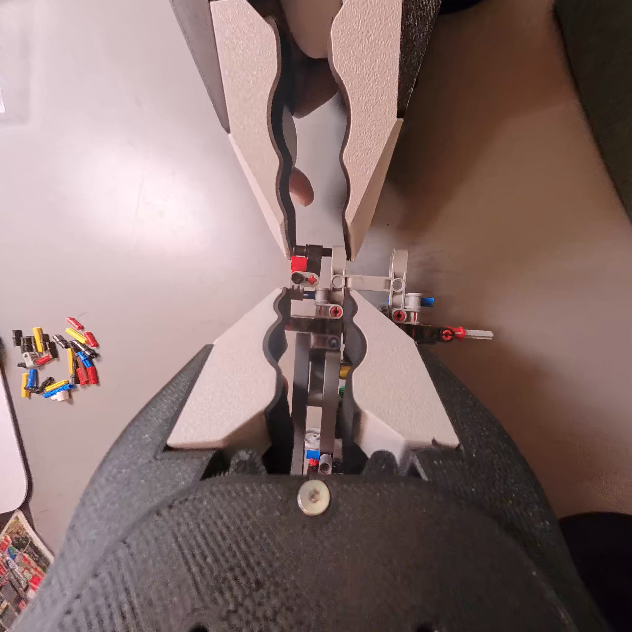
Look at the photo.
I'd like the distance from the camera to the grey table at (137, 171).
about 22.5 centimeters
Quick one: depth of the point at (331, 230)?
about 19.2 centimeters
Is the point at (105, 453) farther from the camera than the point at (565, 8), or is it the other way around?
the point at (105, 453)
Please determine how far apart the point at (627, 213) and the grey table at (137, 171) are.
about 34.6 centimeters
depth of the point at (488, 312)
about 17.1 centimeters
